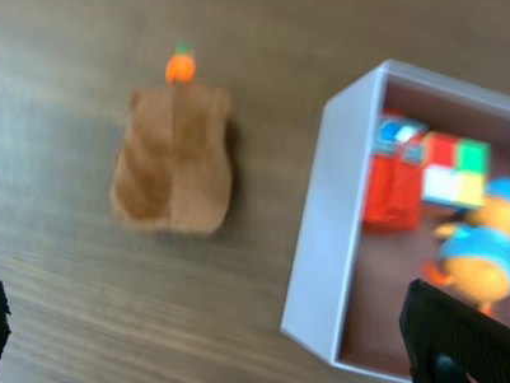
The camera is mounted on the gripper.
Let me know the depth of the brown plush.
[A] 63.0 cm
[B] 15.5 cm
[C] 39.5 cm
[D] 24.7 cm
D
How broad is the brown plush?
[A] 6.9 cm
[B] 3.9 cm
A
